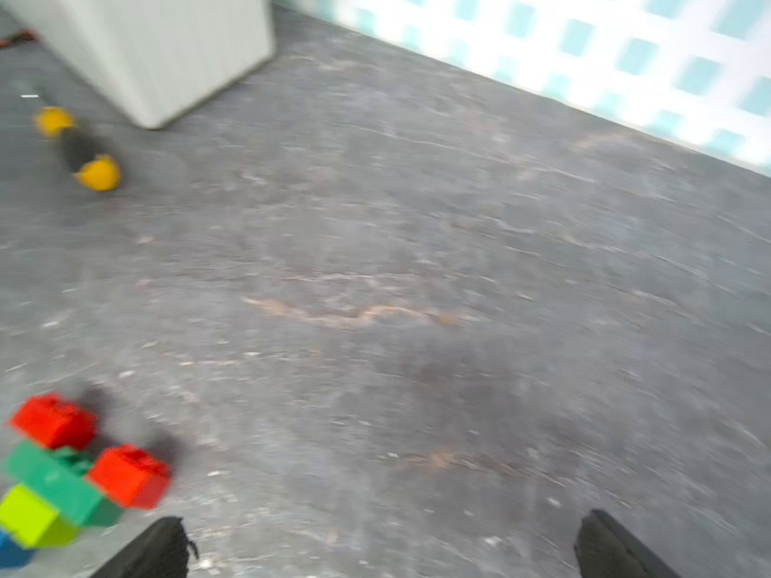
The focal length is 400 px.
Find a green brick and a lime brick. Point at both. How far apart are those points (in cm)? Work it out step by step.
Green brick: pixel (50, 473), depth ≈ 23.0 cm
Lime brick: pixel (23, 515), depth ≈ 22.1 cm
Gap across the image ≈ 2.0 cm
Depth gap = 23.0 - 22.1 = 0.9 cm
Distance = √(gap across the image² + depth gap²) = √(2.0² + 0.9²) = 2.2 cm
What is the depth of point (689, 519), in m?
0.256
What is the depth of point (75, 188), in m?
0.359
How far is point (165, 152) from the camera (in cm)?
37.9
